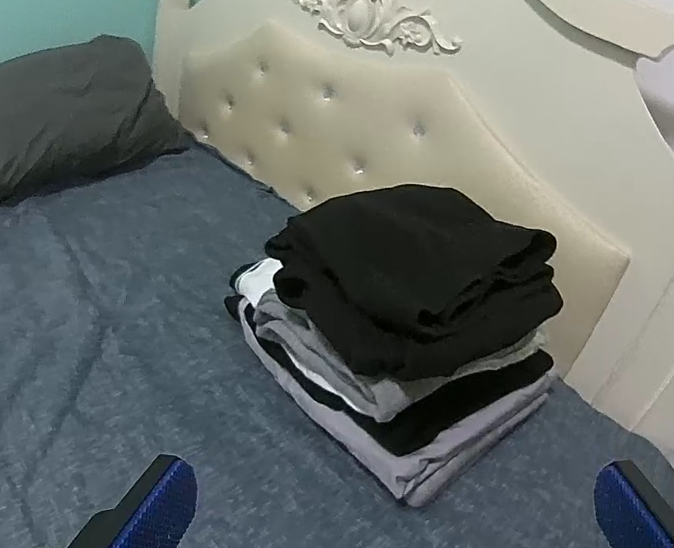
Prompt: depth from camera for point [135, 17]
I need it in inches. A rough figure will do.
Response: 44 inches.

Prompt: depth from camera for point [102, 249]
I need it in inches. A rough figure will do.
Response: 31 inches.

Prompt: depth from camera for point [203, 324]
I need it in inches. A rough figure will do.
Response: 26 inches.

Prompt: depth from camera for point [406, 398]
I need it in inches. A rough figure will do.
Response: 15 inches.

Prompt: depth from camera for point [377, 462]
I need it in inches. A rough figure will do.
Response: 17 inches.

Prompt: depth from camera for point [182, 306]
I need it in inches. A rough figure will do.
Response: 27 inches.

